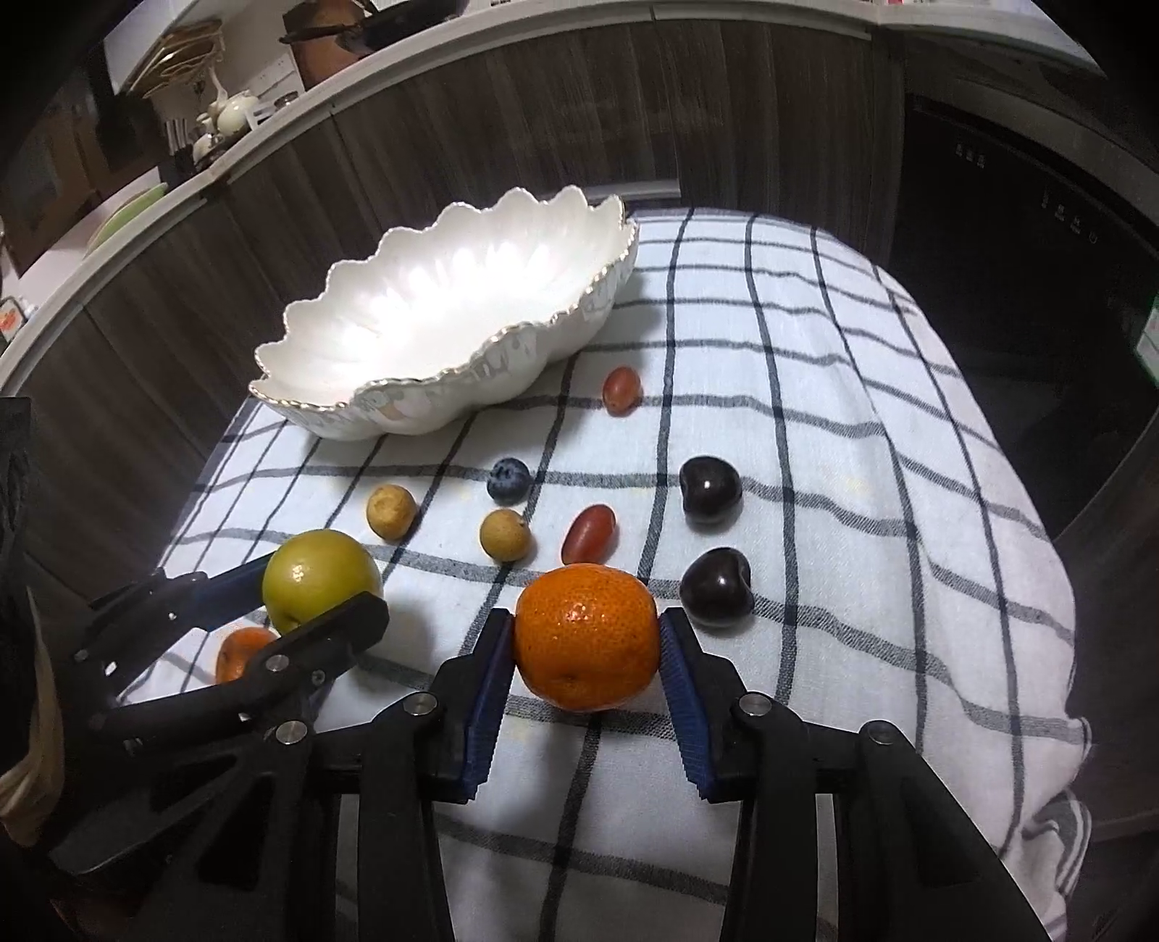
Vertical direction in the photo, the blueberry to the orange tangerine: down.
the depth move for the blueberry to reach the orange tangerine, relative to the camera, is closer
toward the blueberry, the camera-relative depth direction for the empty white scalloped bowl at column 450, row 319: closer
Sliding the blueberry over to the empty white scalloped bowl at column 450, row 319 would move it in the image in this vertical direction: up.
